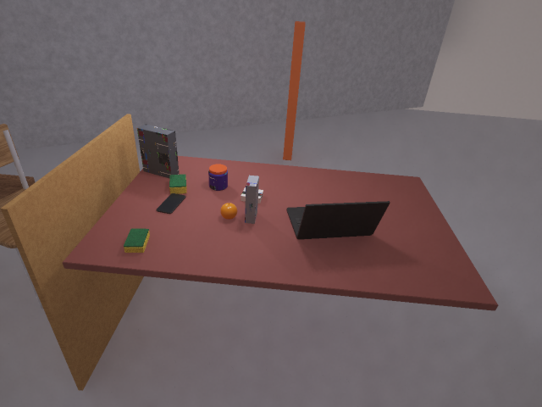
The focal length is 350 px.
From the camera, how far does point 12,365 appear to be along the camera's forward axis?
5.315ft

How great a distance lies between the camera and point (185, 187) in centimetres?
152.3

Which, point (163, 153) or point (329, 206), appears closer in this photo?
point (329, 206)

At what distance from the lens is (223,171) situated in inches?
60.48

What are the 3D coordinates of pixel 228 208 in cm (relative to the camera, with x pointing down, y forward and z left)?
(1.8, 135.9, 16.8)

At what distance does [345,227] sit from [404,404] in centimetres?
93.2

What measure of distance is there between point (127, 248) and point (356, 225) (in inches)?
32.28

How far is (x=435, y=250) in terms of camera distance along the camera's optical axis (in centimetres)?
130.8

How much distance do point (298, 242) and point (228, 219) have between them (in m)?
0.297

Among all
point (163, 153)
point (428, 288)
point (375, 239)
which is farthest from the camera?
point (163, 153)

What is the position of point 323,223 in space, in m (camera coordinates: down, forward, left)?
(0.072, 1.254, -0.188)

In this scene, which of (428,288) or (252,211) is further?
(252,211)

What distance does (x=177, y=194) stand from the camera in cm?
151.3

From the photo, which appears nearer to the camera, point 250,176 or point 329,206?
point 329,206

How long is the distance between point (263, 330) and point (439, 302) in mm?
1023

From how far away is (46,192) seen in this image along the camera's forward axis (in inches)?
46.59

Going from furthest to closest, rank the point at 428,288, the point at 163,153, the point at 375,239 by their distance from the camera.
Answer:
the point at 163,153
the point at 375,239
the point at 428,288

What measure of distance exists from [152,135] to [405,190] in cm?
121.6

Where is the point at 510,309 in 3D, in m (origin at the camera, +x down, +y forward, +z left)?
(0.640, 2.105, -1.453)

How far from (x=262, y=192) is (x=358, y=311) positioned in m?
0.986

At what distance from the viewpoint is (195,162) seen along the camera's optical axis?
180.4cm

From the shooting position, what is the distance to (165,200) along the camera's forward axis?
1.467 meters

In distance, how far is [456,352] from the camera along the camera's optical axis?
5.992 feet
